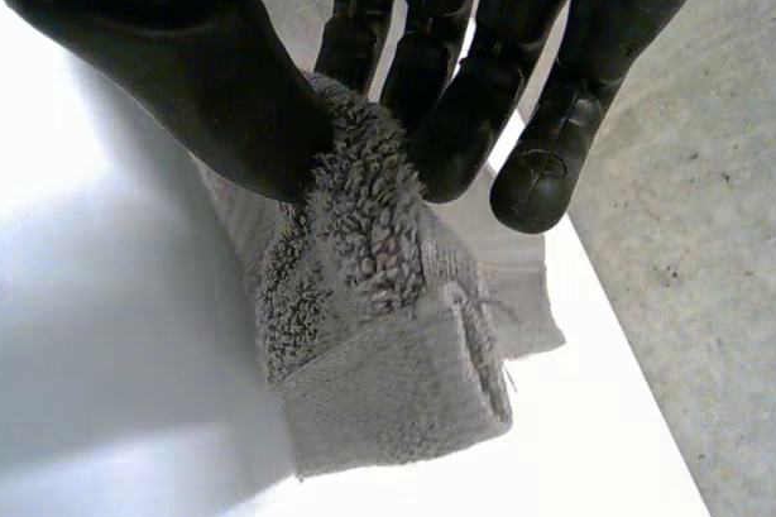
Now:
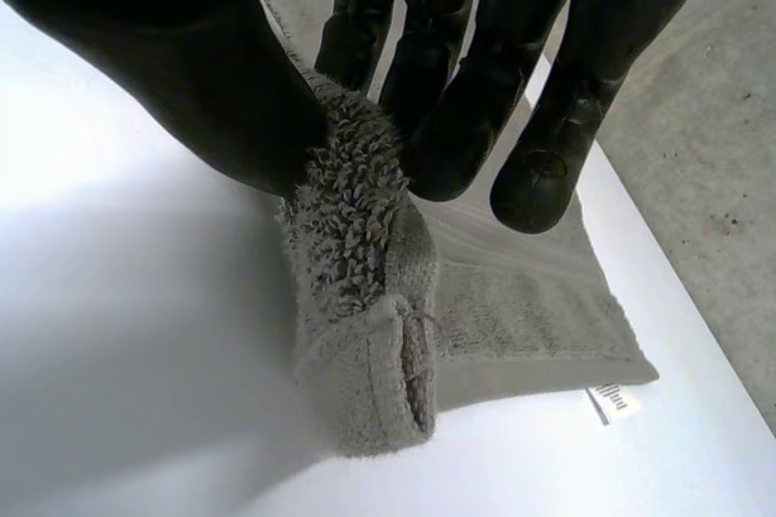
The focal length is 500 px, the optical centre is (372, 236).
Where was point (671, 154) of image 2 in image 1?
[622, 204]
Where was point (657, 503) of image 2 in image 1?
out of view
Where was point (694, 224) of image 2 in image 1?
[638, 274]
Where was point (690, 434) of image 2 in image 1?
[621, 487]
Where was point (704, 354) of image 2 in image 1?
[639, 403]
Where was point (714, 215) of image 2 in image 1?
[657, 267]
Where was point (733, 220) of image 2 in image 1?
[674, 273]
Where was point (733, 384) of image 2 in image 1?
[663, 434]
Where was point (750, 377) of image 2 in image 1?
[678, 427]
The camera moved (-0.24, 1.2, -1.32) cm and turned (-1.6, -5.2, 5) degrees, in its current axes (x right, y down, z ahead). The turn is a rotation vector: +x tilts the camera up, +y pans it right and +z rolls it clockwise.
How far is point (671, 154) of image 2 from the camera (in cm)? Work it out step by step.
Same point in image 1: (622, 204)
Lens distortion: small
Corrected for the turn = (622, 204) rotated by (1.6, 5.2, -5) degrees = (678, 163)
Parallax in y = 163 − 154 = 9 px, too small to triangulate
Depth by eye ≈ 58.3 cm
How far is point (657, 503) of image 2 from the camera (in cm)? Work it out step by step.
Same point in image 1: out of view, so can't triangulate
Depth by eye ≈ 30.1 cm
